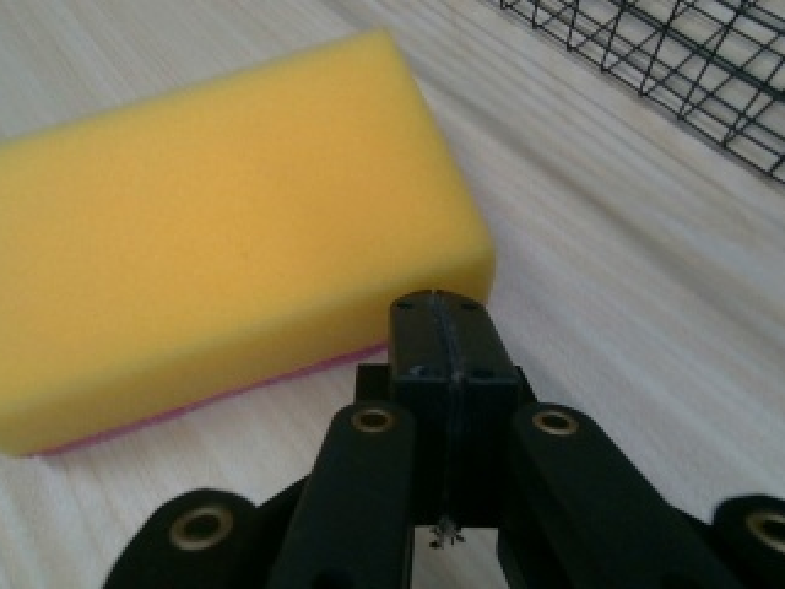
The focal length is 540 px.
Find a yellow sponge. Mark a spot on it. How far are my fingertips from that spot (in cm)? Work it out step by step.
Where the fingertips would meet: pixel (421, 325), depth ≈ 11.2 cm
Yellow sponge: pixel (197, 231), depth ≈ 10.8 cm
Ahead = object depth - fingertip depth = 10.8 - 11.2 = -0.4 cm
Right of the fingertips ≈ -4.6 cm
Down from the fingertips ≈ -1.9 cm
Distance = sqrt(ahead^2 + right^2 + down^2) = sqrt((-0.4)^2 + (-4.6)^2 + (-1.9)^2) = 5.0 cm
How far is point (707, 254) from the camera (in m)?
0.130
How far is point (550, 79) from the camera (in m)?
0.158
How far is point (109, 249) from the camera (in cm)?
10.8
